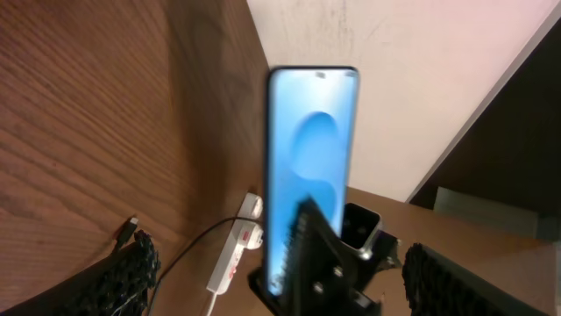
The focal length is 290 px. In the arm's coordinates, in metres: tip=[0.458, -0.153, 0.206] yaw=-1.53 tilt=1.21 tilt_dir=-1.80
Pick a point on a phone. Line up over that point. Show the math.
Phone: at (312, 92)
Spot straight below the gripper: left of the picture
Gap right in the picture ≈ 0.105 m
Gap up in the picture ≈ 0.007 m
Picture right, in the arm's axes = (cos(yaw), sin(yaw)) = (cos(-1.53), sin(-1.53)) = (0.041, -0.999)
Picture up, in the arm's axes = (-sin(yaw), cos(yaw)) = (0.999, 0.041)
Move = gap right · picture right + gap up · picture up = 0.105 · (0.041, -0.999) + 0.007 · (0.999, 0.041) = (0.011, -0.105) m
Target = tip + move = (0.458, -0.153) + (0.011, -0.105) = (0.469, -0.258) m
Distance to move = √(0.011² + (-0.105)²) = 0.106 m
Already lined up (within 0.02 m)? 0.106 ≥ 0.02, so no
